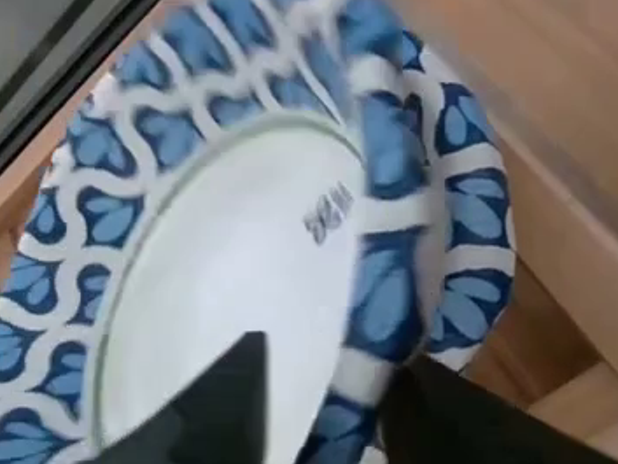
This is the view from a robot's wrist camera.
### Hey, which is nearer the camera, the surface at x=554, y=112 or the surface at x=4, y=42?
the surface at x=554, y=112

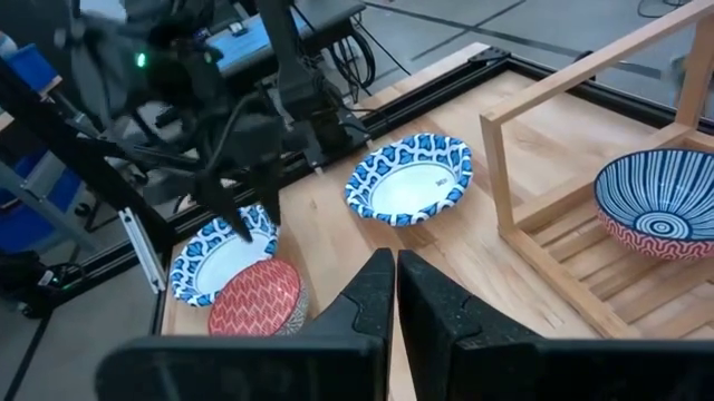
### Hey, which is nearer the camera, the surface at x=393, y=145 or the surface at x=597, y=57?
the surface at x=597, y=57

